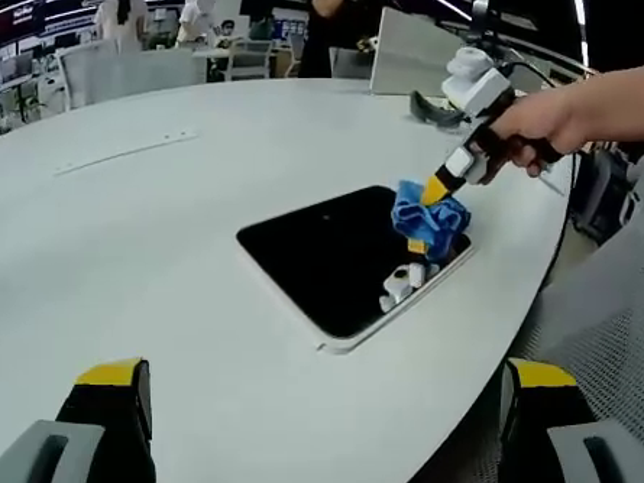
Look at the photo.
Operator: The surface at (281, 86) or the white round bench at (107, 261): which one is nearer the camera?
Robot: the white round bench at (107, 261)
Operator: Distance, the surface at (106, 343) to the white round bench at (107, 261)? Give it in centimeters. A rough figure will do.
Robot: 11 centimeters
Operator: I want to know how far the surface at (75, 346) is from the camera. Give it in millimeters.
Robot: 185 millimeters
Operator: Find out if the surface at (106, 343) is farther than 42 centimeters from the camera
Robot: no
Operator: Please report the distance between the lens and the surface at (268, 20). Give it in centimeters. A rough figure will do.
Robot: 343 centimeters
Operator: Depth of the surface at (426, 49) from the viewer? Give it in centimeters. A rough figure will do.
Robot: 118 centimeters
